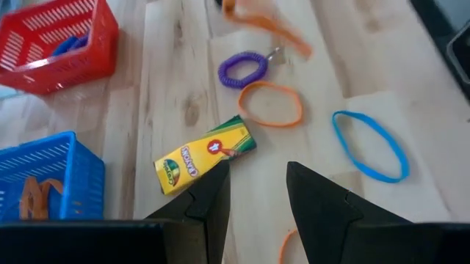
How far forward of the tool tip is the yellow crayon packet, along the tool axis in mm? 108
Looking at the image, does the yellow crayon packet sit to the right of the end effector? no
